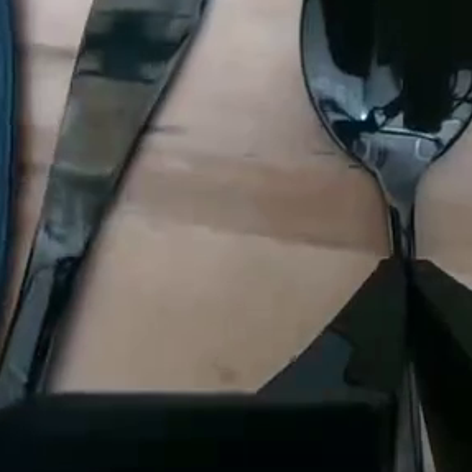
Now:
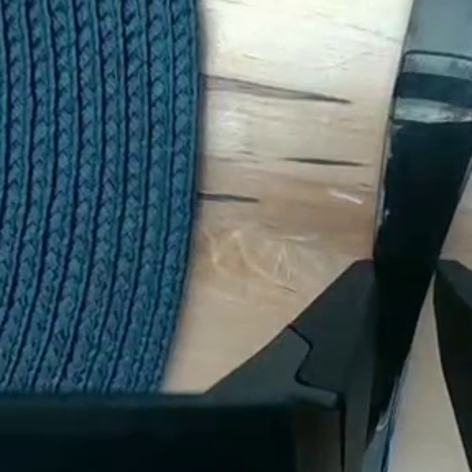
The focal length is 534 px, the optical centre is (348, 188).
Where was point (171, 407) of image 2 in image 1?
on the gripper
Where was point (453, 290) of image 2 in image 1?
on the gripper
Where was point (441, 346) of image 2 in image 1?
on the gripper
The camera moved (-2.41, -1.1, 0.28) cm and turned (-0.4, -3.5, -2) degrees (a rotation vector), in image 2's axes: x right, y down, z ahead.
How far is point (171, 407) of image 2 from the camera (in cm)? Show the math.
Match in image 1: it moves with the camera, so can't triangulate
Depth by eye: about 3.4 cm
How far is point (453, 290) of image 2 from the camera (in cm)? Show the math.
Match in image 1: it moves with the camera, so can't triangulate
Depth by eye: about 8.9 cm
